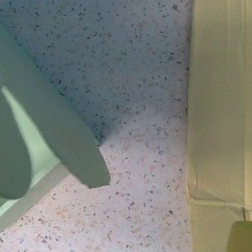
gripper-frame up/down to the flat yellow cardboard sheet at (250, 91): up by 0.7 cm
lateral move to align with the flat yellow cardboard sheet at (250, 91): right by 10.6 cm
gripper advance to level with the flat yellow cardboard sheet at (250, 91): 11.4 cm
